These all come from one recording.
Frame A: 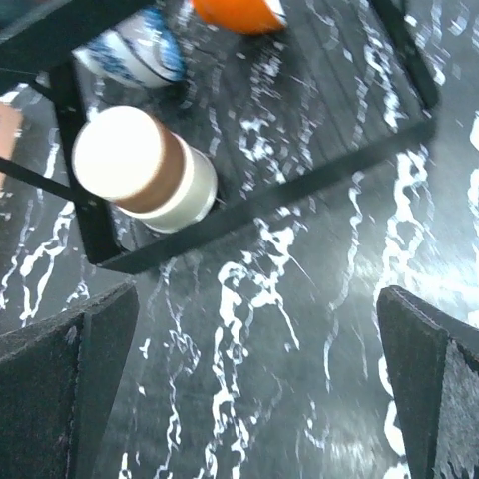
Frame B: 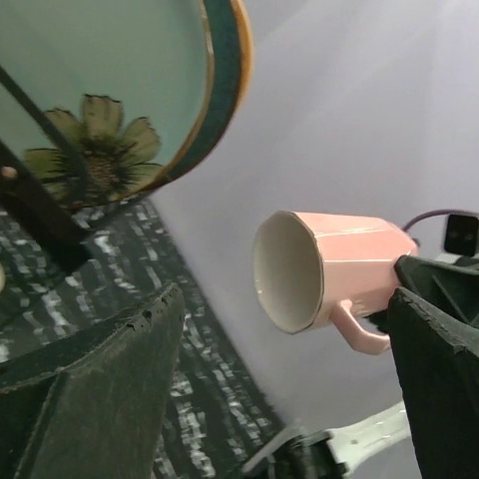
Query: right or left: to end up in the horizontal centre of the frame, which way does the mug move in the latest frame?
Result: left
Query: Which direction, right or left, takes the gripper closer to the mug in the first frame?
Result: left
